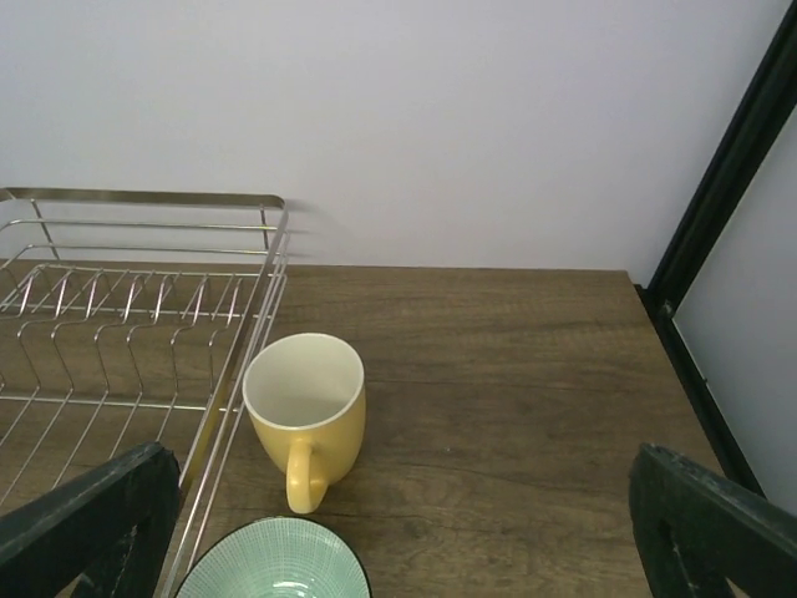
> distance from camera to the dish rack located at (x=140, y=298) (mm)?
528 mm.
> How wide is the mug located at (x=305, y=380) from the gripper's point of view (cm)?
7.5 cm.
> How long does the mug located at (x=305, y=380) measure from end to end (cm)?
10.8 cm.
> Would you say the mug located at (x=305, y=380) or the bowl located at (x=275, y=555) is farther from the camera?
The mug.
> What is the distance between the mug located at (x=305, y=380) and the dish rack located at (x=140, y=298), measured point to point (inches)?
10.6 in.
